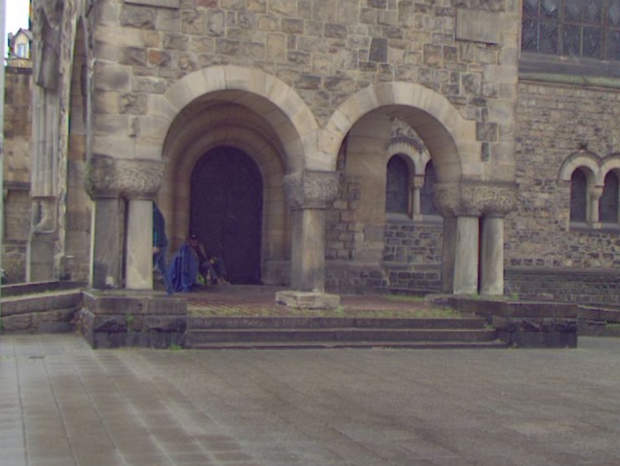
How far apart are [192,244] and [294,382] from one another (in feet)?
34.0

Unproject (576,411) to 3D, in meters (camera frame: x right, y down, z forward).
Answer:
(2.44, 1.58, 8.36)

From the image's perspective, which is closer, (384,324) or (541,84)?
(384,324)

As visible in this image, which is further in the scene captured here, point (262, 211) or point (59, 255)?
point (262, 211)

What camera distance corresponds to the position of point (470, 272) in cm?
1516

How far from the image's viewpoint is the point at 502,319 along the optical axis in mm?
13539

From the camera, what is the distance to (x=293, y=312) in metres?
13.4

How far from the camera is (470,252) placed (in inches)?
598

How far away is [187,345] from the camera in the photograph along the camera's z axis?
11733 millimetres

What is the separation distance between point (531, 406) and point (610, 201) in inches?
698

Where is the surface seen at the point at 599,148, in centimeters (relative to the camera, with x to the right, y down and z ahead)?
(764, -215, 2436)

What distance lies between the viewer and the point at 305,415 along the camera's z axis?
7.63 metres

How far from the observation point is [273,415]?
25.1ft

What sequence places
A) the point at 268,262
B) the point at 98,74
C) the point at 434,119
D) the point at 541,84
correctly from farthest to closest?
the point at 541,84 → the point at 268,262 → the point at 434,119 → the point at 98,74

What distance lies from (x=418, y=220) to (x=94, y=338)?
12.6 m

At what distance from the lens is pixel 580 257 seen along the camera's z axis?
2415 cm

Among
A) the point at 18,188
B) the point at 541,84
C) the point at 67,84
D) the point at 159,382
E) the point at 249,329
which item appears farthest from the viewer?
the point at 18,188

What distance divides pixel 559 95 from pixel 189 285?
11.5 meters

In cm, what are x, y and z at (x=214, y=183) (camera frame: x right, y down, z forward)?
(-212, -107, 2015)

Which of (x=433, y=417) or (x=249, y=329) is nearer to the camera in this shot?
(x=433, y=417)

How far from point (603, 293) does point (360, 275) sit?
25.7 ft

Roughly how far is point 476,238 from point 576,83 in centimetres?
1058

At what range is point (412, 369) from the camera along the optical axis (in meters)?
10.8
